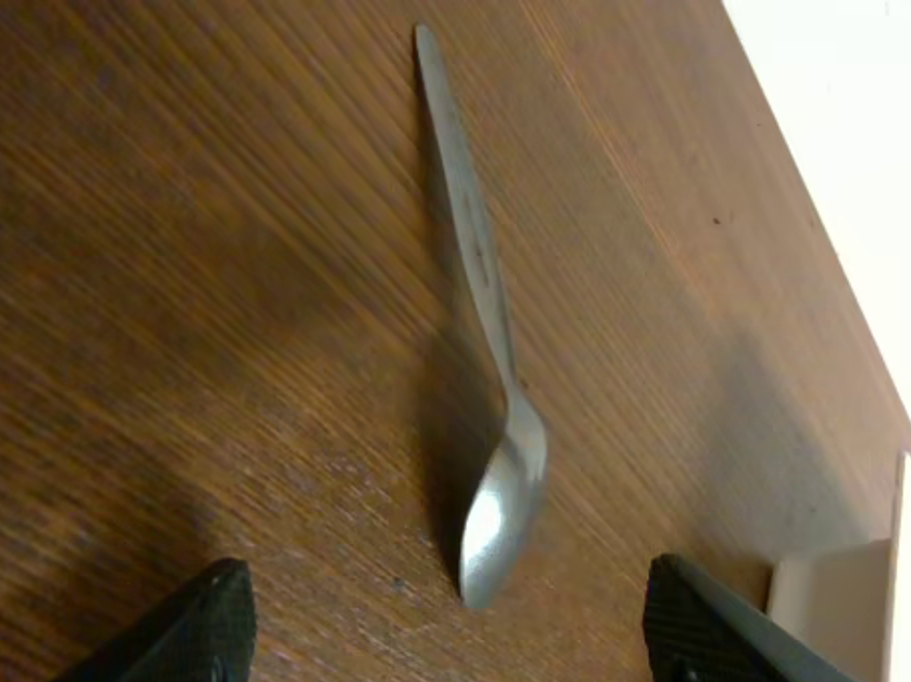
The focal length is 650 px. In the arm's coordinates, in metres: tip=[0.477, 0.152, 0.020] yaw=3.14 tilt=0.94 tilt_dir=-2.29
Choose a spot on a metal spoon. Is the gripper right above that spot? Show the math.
Metal spoon: at (507, 499)
Going straight down, the gripper lands at: (331, 570)
Error right in the picture ≈ 0.039 m
Error up in the picture ≈ 0.013 m
Picture right, in the arm's axes = (cos(yaw), sin(yaw)) = (cos(3.14), sin(3.14)) = (-1.000, 0.002)
Picture up, in the arm's axes = (-sin(yaw), cos(yaw)) = (-0.002, -1.000)
Move = error right × picture right + error up × picture up = 0.039 × (-1.000, 0.002) + 0.013 × (-0.002, -1.000) = (-0.039, -0.013) m
Goal = tip + move = (0.477, 0.152) + (-0.039, -0.013) = (0.438, 0.139) m
Length of the move = √((-0.039)² + (-0.013)²) = 0.041 m
Lined up (within 0.02 m)? 0.041 ≥ 0.02, so no
